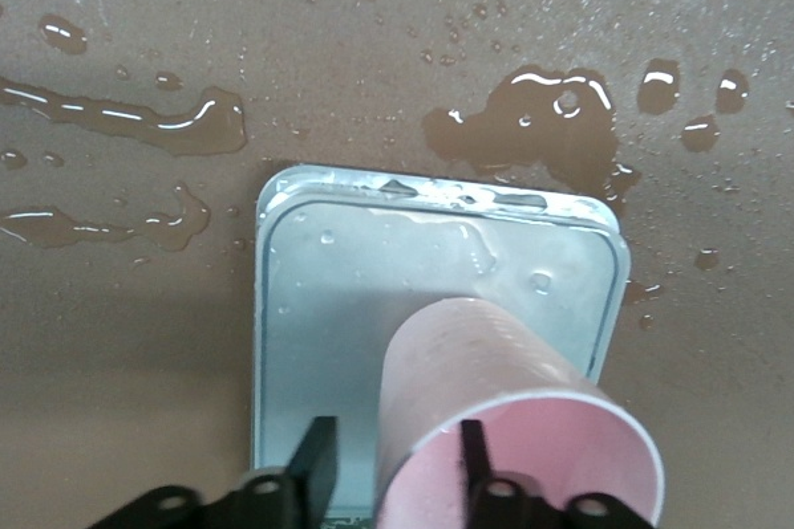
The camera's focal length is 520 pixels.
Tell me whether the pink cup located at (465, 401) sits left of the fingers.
No.
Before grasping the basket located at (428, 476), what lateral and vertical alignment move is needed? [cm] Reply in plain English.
No basket in view, so I can't say.
